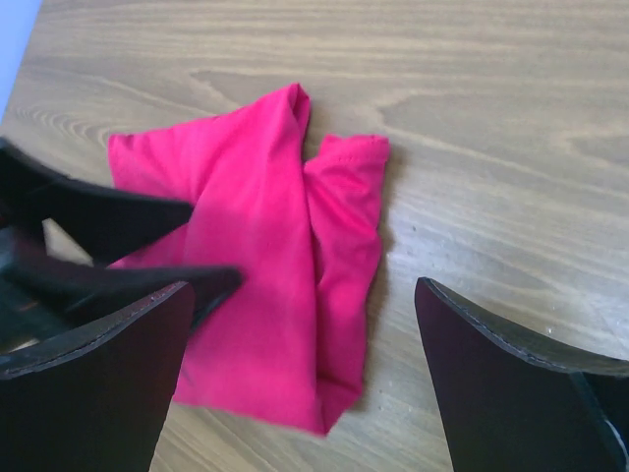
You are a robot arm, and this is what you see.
Prompt: distance from camera to the shirt seen at (x=265, y=295), in cm? Round it. Digits only.
Response: 22

Prompt: Tell me how far into the scene the spot at (x=429, y=62) sits, measured from the camera. Report lengths in cm. Round it. Digits only.
Response: 23

Prompt: Distance between the shirt seen at (x=265, y=295) and the spot at (x=328, y=443) please
Report lengths in cm. Round it. Digits only.
Response: 10

Prompt: Which one is less deep in the scene, the spot at (x=604, y=232) or the spot at (x=328, y=443)?
Response: spot at (x=604, y=232)

